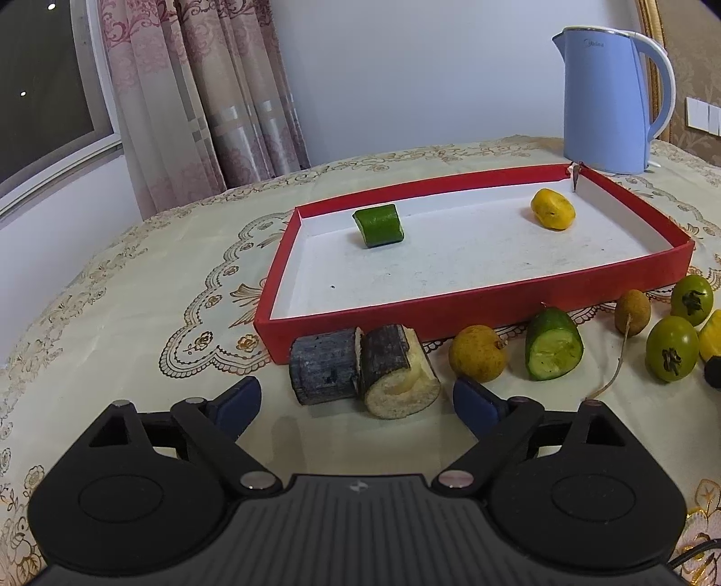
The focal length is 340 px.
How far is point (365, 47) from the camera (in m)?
0.96
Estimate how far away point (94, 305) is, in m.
0.34
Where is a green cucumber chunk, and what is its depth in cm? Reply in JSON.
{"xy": [379, 224], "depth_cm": 27.1}
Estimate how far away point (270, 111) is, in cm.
98.9
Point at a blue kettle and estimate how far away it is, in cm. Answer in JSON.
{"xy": [609, 133], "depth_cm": 34.5}
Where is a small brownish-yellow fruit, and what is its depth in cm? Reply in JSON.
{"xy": [634, 304], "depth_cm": 14.4}
